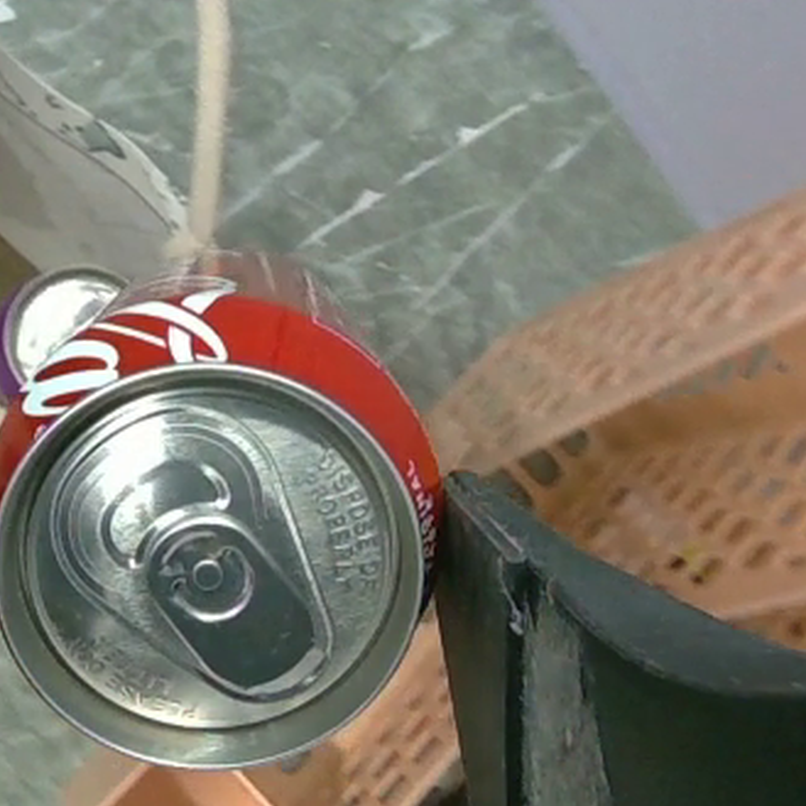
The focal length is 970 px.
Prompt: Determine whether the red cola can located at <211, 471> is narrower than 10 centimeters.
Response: yes

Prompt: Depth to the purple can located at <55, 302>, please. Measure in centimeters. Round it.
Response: It's roughly 34 centimeters from the lens.

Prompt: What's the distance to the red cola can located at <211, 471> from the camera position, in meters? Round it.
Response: I'd say 0.12 meters.

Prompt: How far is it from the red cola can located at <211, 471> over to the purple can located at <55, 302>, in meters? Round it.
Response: Looks like 0.24 meters.

